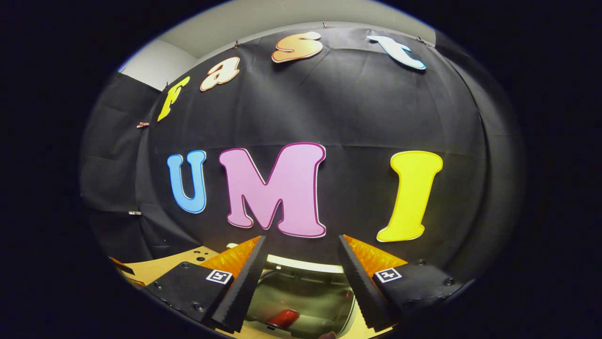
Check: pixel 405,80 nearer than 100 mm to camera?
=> no
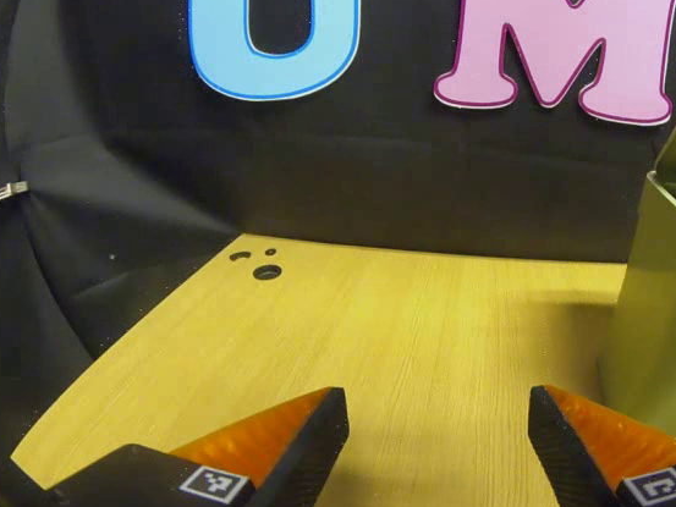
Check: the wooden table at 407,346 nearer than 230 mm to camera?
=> no
